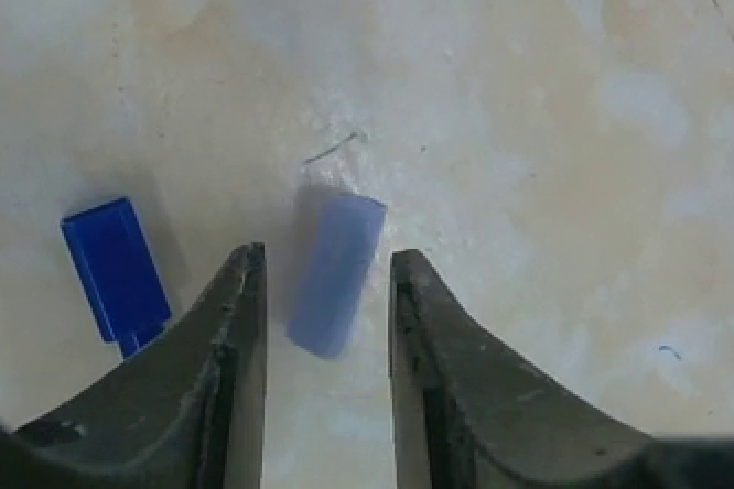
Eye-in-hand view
Q: Say the depth of the blue cap at (104,236). Use centimeters.
A: 15 cm
Q: In which lateral direction, left or right, does the blue cap at (104,236) sit relative to the gripper?
A: left
